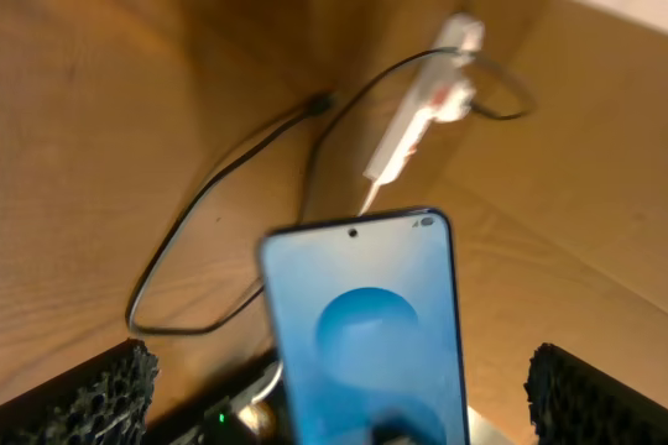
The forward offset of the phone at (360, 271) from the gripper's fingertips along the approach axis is 0.055 metres.
